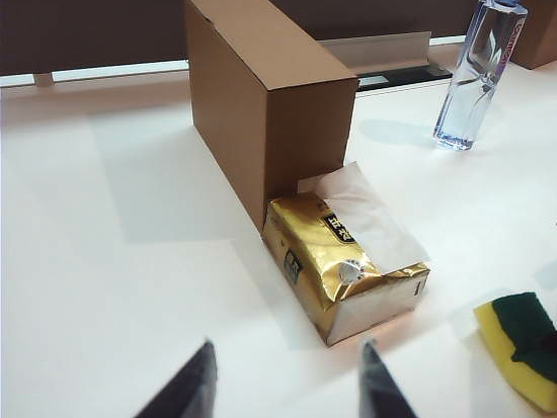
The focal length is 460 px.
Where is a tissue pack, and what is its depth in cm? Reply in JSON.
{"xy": [342, 290], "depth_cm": 36.9}
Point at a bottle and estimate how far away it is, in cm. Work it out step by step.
Position in the image: (498, 18)
Edges: (459, 55), (502, 71)
Size in pixels = √((502 - 459)² + (71 - 55)²) = 46 px
Real size ≈ 6.0 cm
Depth = focal length · real size / size in pixels = 460 · 6.0 / 46 = 60.0 cm
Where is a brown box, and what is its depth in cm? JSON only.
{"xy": [273, 96], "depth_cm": 38.1}
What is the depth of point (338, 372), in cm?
37.3
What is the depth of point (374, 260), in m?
0.393
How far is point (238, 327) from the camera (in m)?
0.392
